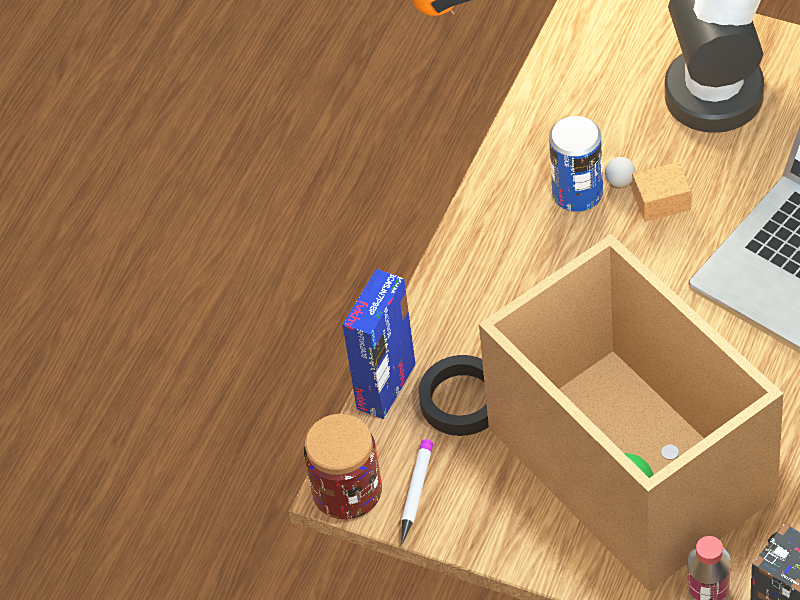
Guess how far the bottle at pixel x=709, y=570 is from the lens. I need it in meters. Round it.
3.1 m.
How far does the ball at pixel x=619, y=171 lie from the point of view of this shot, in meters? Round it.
3.5 m.
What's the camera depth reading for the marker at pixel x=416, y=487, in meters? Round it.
3.2 m.
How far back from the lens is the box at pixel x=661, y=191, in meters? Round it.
3.4 m.
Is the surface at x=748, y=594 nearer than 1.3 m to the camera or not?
No.
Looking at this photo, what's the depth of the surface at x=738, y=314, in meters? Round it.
3.4 m.
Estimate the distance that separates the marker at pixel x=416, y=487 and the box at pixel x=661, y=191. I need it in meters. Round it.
0.5 m.
